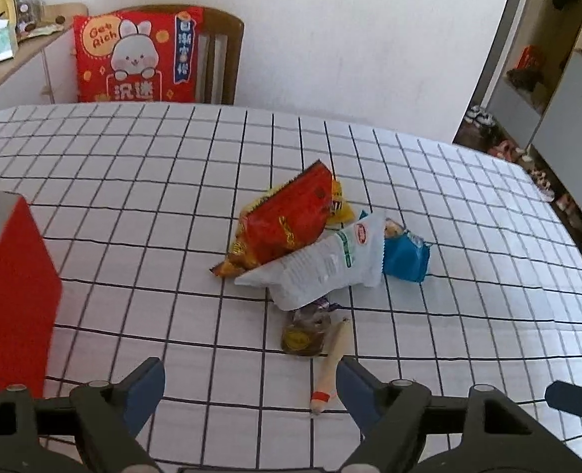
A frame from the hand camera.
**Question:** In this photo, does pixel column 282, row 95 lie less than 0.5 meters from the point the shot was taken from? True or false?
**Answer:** false

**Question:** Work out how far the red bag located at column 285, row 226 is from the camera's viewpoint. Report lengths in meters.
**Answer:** 0.275 meters

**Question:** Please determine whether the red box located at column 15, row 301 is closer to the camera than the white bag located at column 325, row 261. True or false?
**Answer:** true

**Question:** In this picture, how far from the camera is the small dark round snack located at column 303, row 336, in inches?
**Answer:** 10.6 inches

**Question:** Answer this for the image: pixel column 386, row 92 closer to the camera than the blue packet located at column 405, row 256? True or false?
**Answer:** false

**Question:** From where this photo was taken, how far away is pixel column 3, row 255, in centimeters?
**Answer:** 18.2 centimeters

